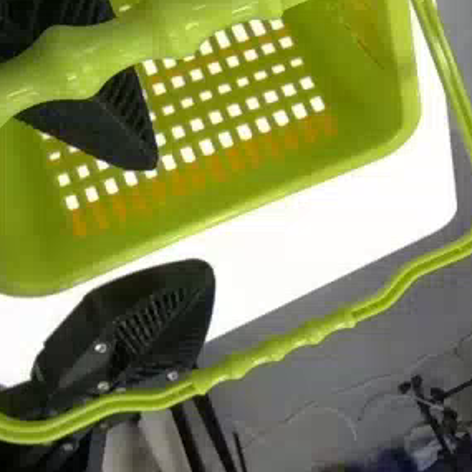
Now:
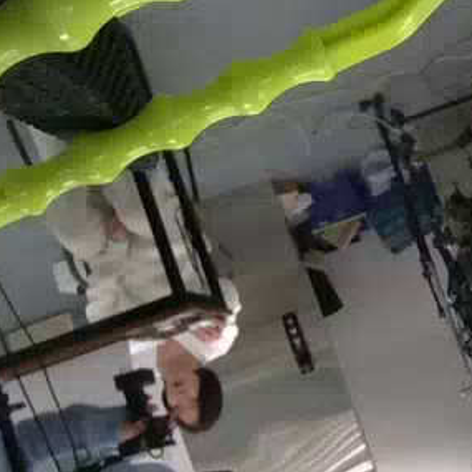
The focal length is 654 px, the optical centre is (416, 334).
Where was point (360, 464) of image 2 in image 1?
out of view
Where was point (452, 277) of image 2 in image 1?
out of view
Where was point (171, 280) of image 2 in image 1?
out of view
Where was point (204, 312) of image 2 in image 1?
out of view
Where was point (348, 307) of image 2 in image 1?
out of view
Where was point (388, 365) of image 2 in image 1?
out of view
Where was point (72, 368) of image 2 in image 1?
out of view
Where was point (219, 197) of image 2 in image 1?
out of view
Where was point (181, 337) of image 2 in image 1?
out of view
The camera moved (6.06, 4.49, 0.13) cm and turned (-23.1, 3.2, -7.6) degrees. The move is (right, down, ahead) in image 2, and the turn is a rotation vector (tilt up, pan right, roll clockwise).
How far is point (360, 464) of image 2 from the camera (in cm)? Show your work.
Same point in image 1: out of view, so can't triangulate
Depth ≈ 387.8 cm
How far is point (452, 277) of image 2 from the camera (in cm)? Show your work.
Same point in image 1: out of view, so can't triangulate
Depth ≈ 322.4 cm
